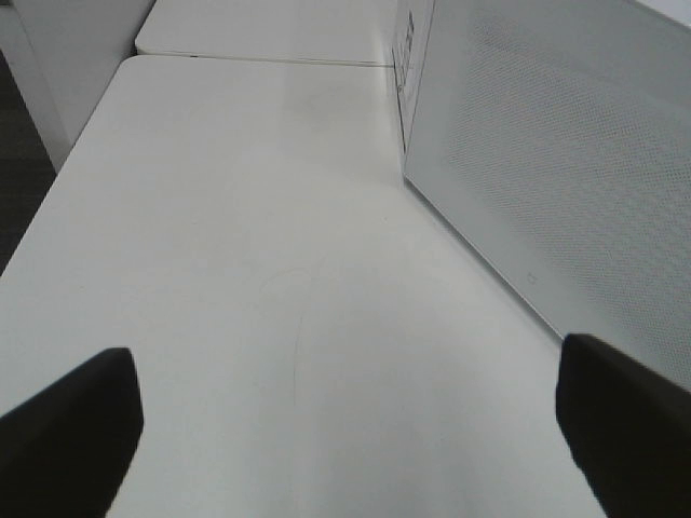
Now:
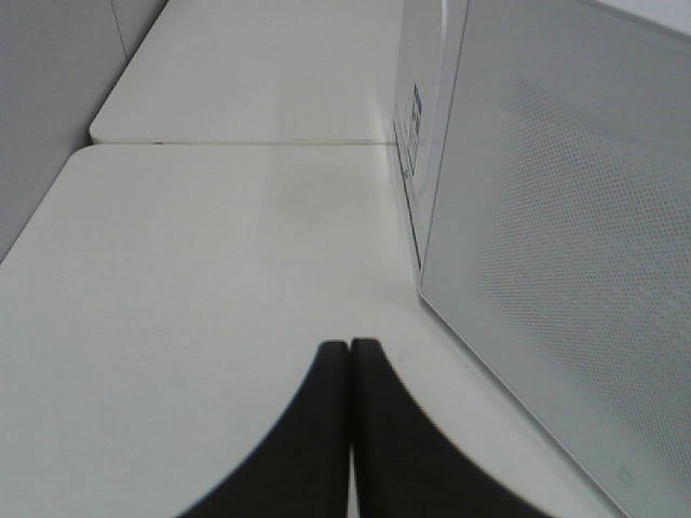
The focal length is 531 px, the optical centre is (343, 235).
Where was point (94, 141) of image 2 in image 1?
[139, 52]
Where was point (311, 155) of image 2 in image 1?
[322, 73]
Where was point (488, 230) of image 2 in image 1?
[454, 115]
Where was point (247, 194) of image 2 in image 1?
[269, 100]
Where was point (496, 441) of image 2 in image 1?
[450, 271]
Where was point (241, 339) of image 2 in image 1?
[267, 201]
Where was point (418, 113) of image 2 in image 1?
[411, 34]
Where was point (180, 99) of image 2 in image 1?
[210, 21]
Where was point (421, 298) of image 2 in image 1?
[405, 178]
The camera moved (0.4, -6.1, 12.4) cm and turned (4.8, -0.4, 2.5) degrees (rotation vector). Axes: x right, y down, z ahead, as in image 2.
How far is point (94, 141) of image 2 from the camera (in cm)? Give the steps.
In image 1: (139, 52)
Lens distortion: small
With the camera's turn undone = (139, 52) rotated by (-4.8, 0.4, -2.5) degrees = (141, 110)
Disparity in x = 141 − 94 = 47 px
Pixels from centre = 141 − 343 = -202 px
Depth = (focal length × move right − pixels from centre × move ahead) ÷ disparity = (531 × 0.4 − (-202) × 12.4) ÷ 47 = (212.4 − (-2504.8)) ÷ 47 = 2717.2 ÷ 47 = 57.8 cm
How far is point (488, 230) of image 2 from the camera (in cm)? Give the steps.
In image 1: (454, 115)
Lens distortion: small
With the camera's turn undone = (454, 115) rotated by (-4.8, 0.4, -2.5) degrees = (452, 156)
Disparity in y = 156 − 230 = -74 px
Pixels from centre = 156 − 235 = -79 px
Depth = (focal length × move down − pixels from centre × move ahead) ÷ disparity = (531 × (-6.1) − (-79) × 12.4) ÷ (-74) = (-3239.1 − (-979.6)) ÷ (-74) = -2259.5 ÷ (-74) = 30.5 cm
